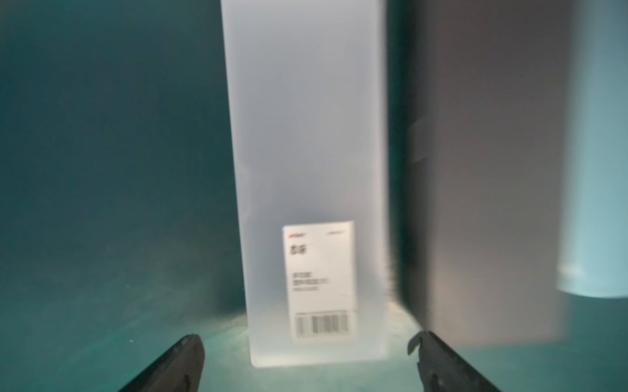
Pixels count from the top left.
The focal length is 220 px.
Along the tool axis, the outer frosted case near (304, 51) sits beyond the tool tip by 5.3 cm.
I need to move sideways to line up with the outer frosted case near (304, 51), and the move is 0.3 cm left.
In image space, the end effector points at the outer frosted case near (304, 51) after moving up.
